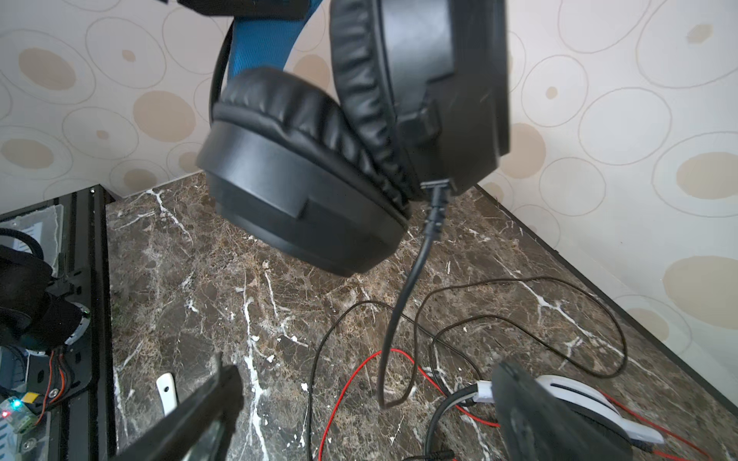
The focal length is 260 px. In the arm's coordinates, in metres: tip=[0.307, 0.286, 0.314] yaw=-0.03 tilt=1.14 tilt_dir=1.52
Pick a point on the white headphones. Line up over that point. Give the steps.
White headphones: pixel (579, 402)
Going straight down, the gripper lands at: (355, 428)
Gap right in the picture ≈ 0.235 m
Gap up in the picture ≈ 0.014 m
Picture right, in the arm's axes = (cos(yaw), sin(yaw)) = (cos(-0.03), sin(-0.03)) = (1.000, -0.030)
Picture up, in the arm's axes = (-sin(yaw), cos(yaw)) = (0.030, 1.000)
Move = gap right × picture right + gap up × picture up = 0.235 × (1.000, -0.030) + 0.014 × (0.030, 1.000) = (0.235, 0.007) m
New position = tip + move = (0.307, 0.286) + (0.235, 0.007) = (0.542, 0.293) m
Length of the move = √(0.235² + 0.007²) = 0.235 m
Lined up already (within 0.02 m)? 0.235 ≥ 0.02, so no
